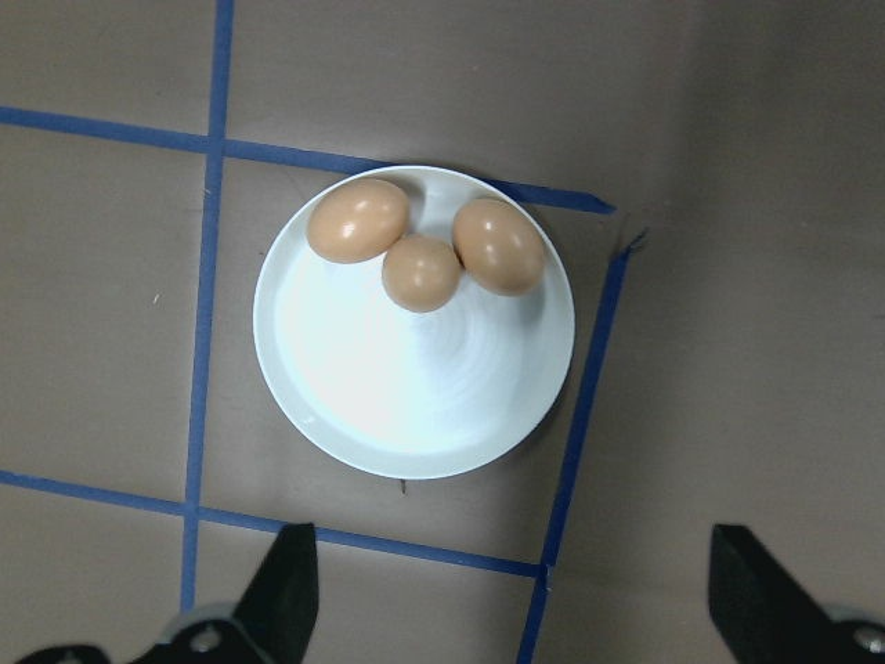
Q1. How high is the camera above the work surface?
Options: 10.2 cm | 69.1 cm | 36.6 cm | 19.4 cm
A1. 36.6 cm

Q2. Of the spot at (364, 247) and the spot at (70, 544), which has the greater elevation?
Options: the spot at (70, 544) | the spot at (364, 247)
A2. the spot at (364, 247)

